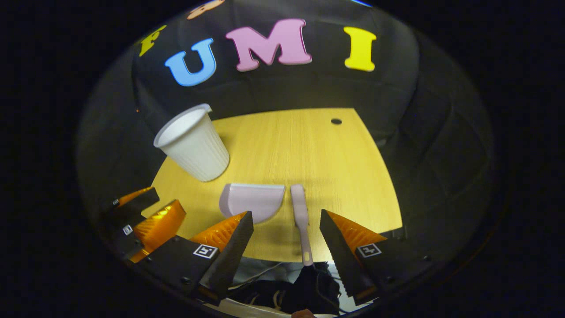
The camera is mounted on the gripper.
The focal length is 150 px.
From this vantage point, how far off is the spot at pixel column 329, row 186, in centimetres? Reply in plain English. From the viewpoint of this photo, the spot at pixel column 329, row 186 is 36.7cm away.
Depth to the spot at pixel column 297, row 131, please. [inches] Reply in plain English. From the lens, the spot at pixel column 297, row 131 is about 20.4in away.
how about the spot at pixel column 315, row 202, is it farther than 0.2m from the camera Yes.
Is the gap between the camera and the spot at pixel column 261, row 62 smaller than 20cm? No.
